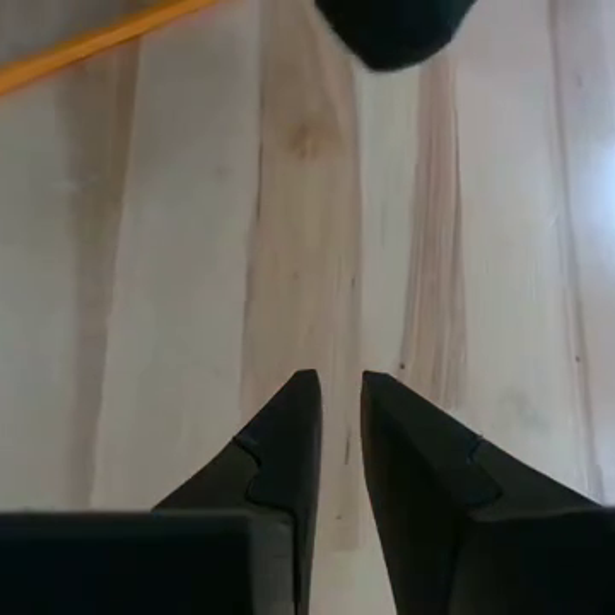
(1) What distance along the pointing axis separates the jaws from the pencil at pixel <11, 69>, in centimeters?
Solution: Looks like 10.5 cm.
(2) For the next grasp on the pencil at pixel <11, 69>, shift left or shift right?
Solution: It's left for the pencil at pixel <11, 69>.
